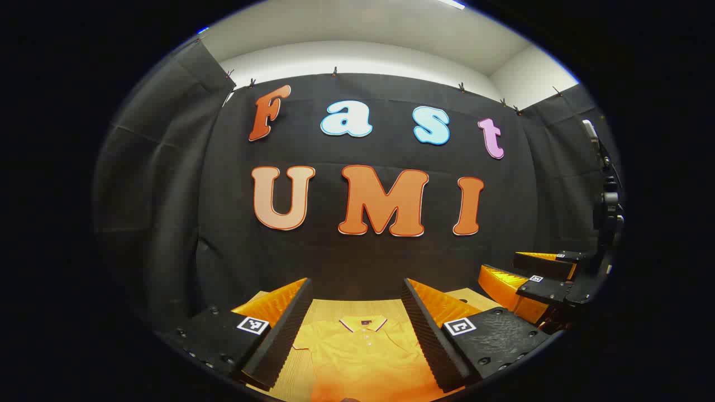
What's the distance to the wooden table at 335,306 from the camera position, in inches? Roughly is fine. 27 in.
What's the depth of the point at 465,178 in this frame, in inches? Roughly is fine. 28 in.
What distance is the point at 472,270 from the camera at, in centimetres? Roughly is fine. 71 cm.
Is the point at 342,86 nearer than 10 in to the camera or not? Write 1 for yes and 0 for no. 0
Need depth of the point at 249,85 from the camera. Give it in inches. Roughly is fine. 34 in.
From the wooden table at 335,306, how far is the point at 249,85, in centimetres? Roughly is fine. 172 cm.
